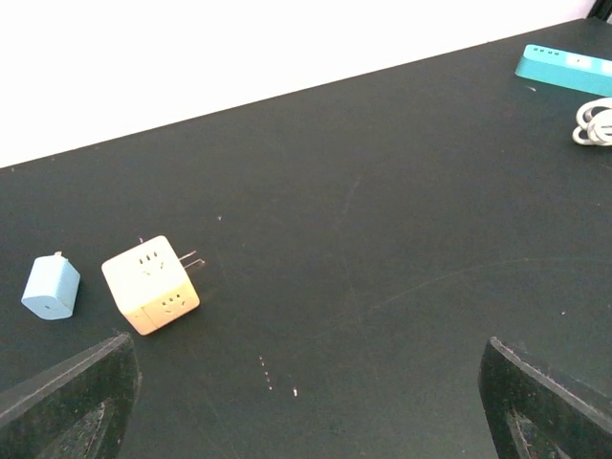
Which side of the pale blue adapter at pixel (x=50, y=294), left or right from the camera's view, is farther from the plug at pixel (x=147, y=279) for a hand to reach in?
Left.
Once the image is turned upside down by a half-turn rotation, is the pale blue adapter on the left or right of the plug?
Right.
